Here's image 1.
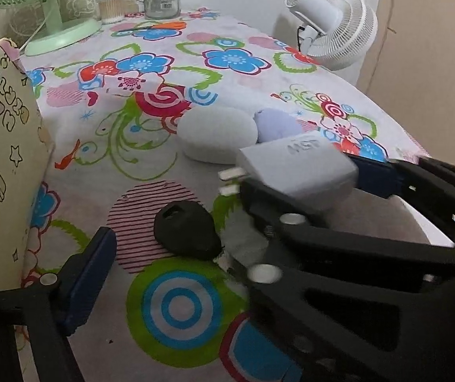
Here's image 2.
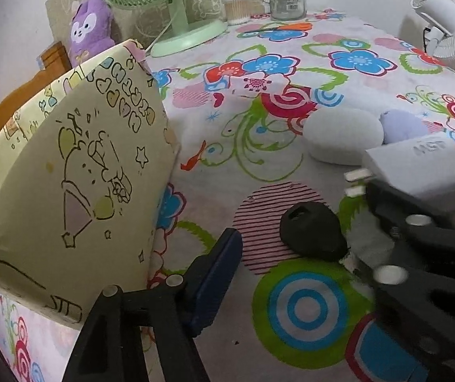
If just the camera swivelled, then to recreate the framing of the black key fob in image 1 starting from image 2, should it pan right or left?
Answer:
Right
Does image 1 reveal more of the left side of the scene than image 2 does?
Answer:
No
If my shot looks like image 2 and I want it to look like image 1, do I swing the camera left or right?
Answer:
Right
